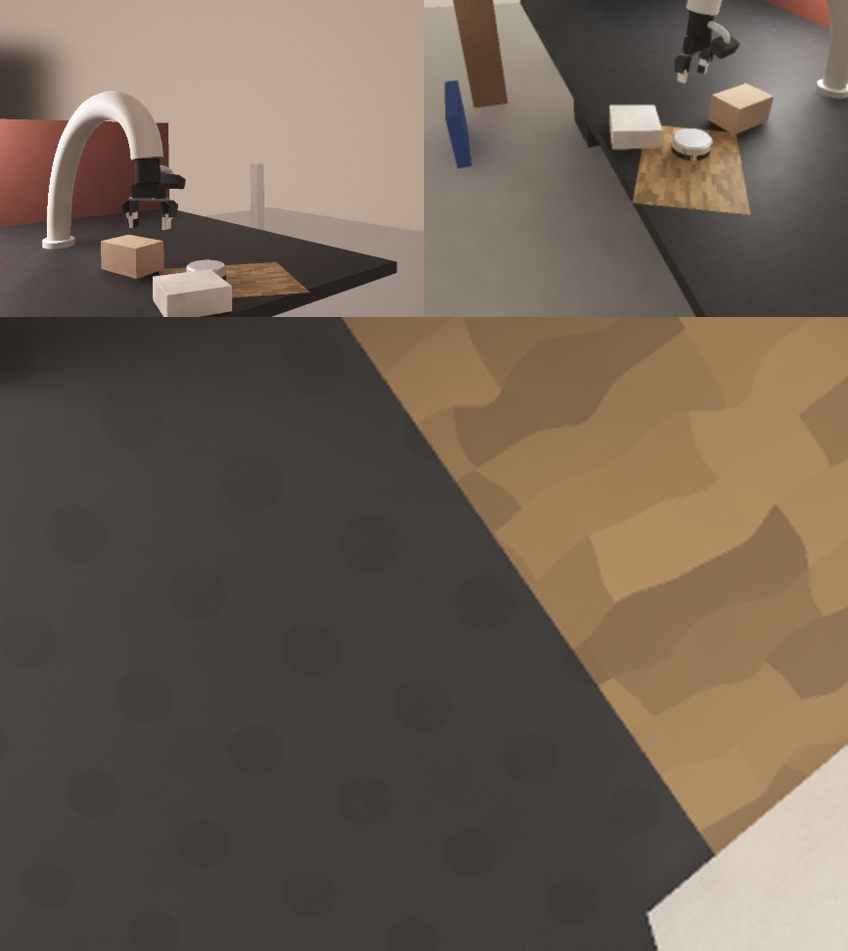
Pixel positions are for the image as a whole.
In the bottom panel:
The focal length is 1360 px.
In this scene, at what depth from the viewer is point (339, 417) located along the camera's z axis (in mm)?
201

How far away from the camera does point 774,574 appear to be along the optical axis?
0.689ft

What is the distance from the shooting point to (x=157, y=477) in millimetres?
204

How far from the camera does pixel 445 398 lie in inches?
7.86

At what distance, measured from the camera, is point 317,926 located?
0.765 feet

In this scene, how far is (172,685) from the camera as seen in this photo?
0.710 ft
